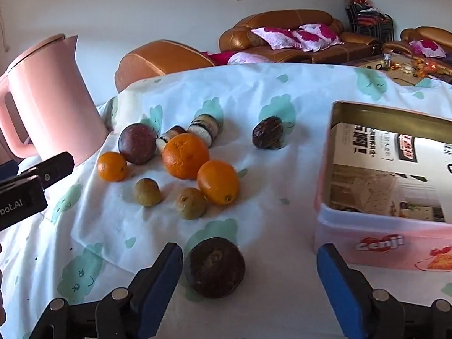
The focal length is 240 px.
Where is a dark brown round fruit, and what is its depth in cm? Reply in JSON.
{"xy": [214, 266], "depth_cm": 13.0}
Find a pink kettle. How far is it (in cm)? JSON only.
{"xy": [62, 119], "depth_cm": 27.0}
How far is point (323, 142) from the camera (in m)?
0.250
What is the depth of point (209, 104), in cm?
29.8
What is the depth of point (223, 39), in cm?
225.8
